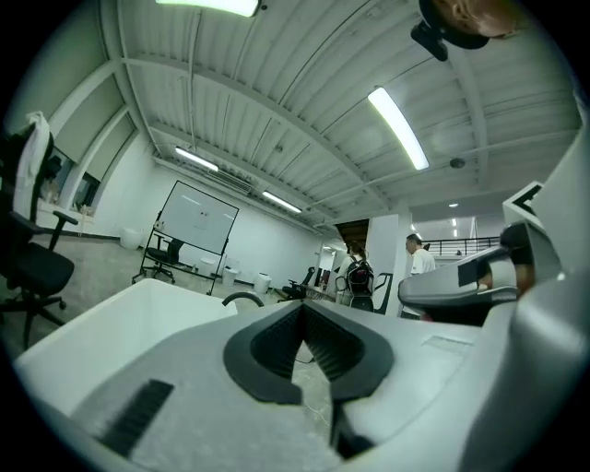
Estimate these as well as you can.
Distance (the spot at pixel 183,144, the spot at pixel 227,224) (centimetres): 247.3
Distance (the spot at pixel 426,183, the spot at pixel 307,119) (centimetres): 232.3
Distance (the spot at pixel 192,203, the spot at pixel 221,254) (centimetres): 101.6
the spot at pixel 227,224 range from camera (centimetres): 230.1
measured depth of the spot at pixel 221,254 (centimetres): 223.2
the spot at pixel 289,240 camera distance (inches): 197.1
